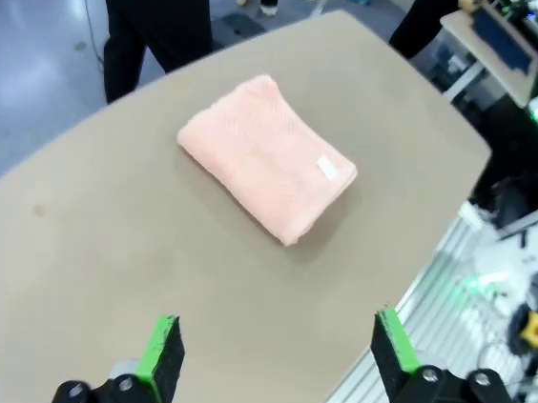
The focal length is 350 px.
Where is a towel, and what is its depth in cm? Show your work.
Pixel: (265, 157)
Edge pixels: (215, 102), (323, 209)
Size in the image = sqrt((323 - 215)**2 + (209 - 102)**2) = 152 px
Physical size ~ 24.2 cm
Distance = focal length * physical size / size in the image = 350 * 24.2 / 152 = 55.7 cm
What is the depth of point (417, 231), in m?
0.637
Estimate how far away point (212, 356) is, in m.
0.445
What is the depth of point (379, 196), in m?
0.637
